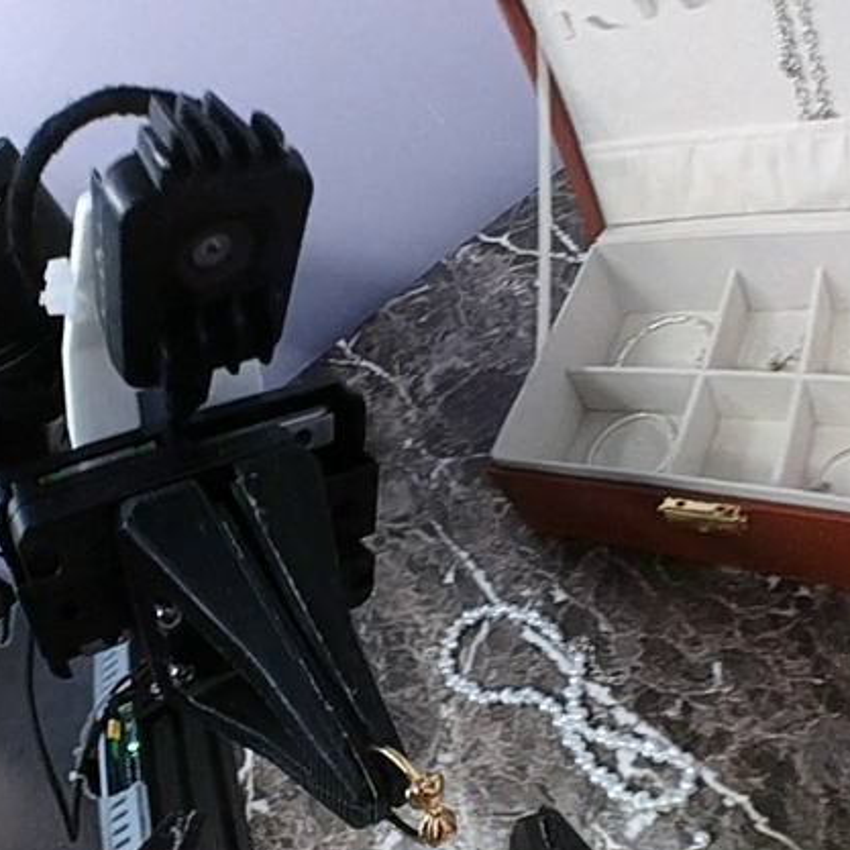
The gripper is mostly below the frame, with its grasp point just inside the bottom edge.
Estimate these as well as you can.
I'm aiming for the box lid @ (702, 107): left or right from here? right
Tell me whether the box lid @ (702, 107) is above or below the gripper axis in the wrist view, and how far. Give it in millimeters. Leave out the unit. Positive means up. 141
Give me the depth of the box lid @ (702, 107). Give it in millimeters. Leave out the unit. 305
